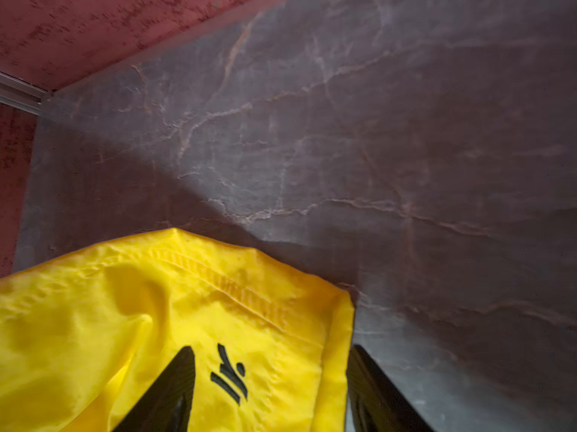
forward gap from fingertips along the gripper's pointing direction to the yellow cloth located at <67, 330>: 0.04 metres.
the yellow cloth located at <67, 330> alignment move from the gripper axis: 0.12 metres left, 0.03 metres down.
